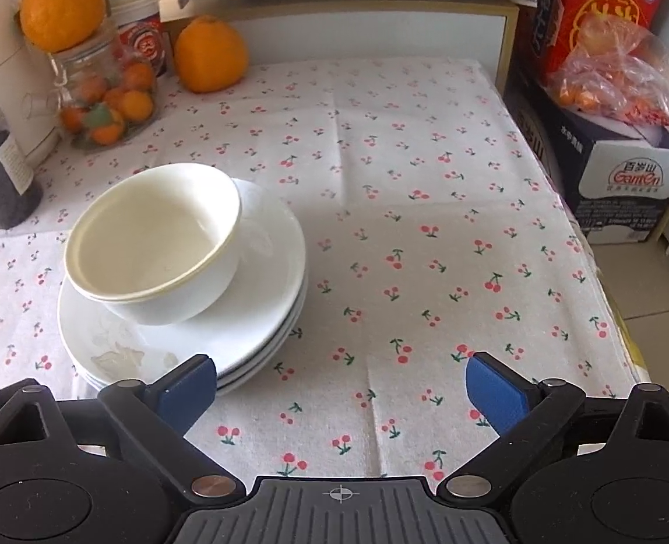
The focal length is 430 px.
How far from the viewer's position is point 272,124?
1.451ft

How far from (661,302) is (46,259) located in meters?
0.915

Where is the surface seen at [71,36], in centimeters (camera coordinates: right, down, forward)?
(-26.4, -23.1, 32.9)

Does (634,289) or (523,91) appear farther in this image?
(523,91)

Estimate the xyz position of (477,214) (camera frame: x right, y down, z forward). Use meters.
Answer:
(0.119, -0.047, 0.346)

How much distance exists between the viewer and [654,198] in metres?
0.624

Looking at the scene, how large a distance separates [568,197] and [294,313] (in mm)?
594

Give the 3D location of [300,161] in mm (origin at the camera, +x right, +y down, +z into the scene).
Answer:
(-32, -103, 399)

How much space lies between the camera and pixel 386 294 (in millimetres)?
302

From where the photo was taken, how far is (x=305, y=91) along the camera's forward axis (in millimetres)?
487

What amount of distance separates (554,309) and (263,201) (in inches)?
8.70

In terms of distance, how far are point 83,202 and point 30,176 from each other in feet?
0.244

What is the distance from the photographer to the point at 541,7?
607 mm

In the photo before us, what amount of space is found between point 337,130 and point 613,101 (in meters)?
0.474

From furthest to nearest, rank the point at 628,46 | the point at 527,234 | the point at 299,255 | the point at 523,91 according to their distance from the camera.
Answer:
1. the point at 523,91
2. the point at 628,46
3. the point at 527,234
4. the point at 299,255

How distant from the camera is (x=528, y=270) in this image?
0.308 m

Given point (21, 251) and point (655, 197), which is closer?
point (21, 251)

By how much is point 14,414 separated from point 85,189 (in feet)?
1.288

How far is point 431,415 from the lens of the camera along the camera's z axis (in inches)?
9.62

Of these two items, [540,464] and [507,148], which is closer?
[540,464]

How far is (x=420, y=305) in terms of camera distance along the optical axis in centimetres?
29.6

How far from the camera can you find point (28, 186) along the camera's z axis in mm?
363

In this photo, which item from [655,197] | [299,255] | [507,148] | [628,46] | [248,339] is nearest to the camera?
[248,339]
